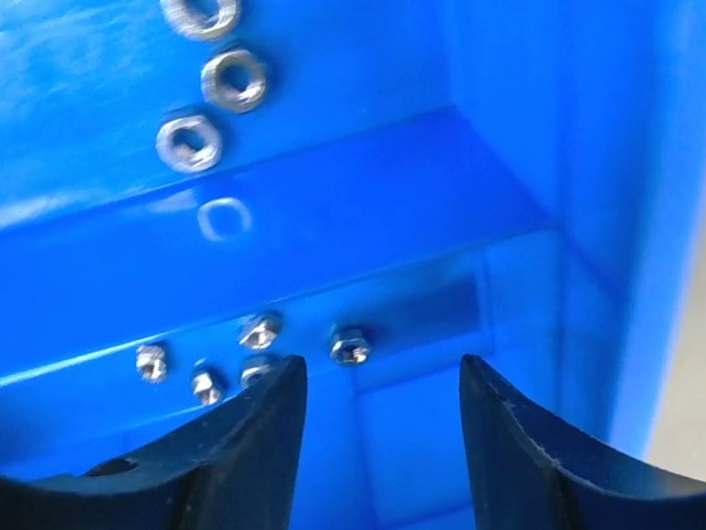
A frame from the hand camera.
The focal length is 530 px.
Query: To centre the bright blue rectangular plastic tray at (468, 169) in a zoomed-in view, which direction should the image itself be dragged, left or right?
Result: left
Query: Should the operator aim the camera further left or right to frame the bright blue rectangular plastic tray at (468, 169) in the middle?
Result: right
